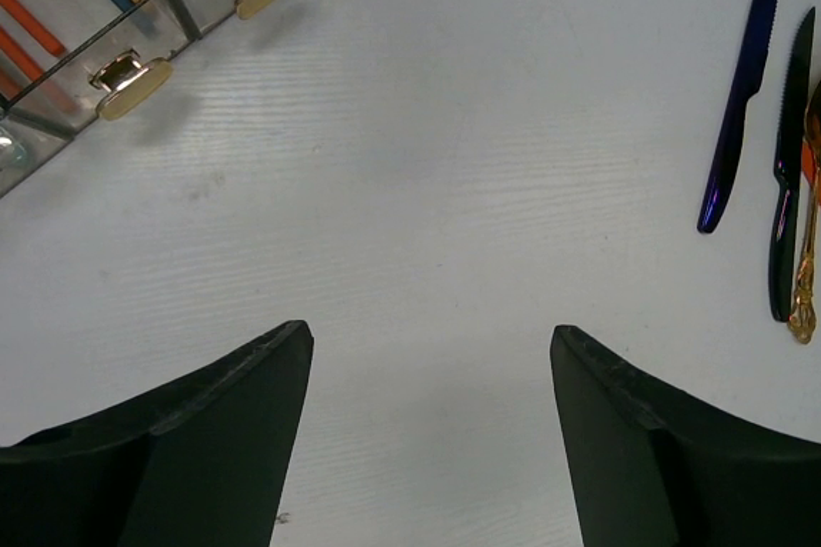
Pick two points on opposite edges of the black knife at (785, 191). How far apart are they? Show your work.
True size ≈ 19.8 cm
Endpoints: (775, 318), (800, 26)
Apparent size = √((800 - 775)² + (318 - 26)²) = 293 px
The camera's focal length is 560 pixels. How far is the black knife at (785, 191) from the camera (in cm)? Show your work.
Depth = focal length · true size / apparent size = 560 · 19.8 / 293 = 37.8 cm
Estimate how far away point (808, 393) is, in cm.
39.4
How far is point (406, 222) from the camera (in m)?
0.320
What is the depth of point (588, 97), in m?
0.342
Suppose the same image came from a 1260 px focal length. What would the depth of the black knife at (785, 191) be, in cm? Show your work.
Depth = focal length · true size / apparent size = 1260 · 19.8 / 293 = 85.1 cm
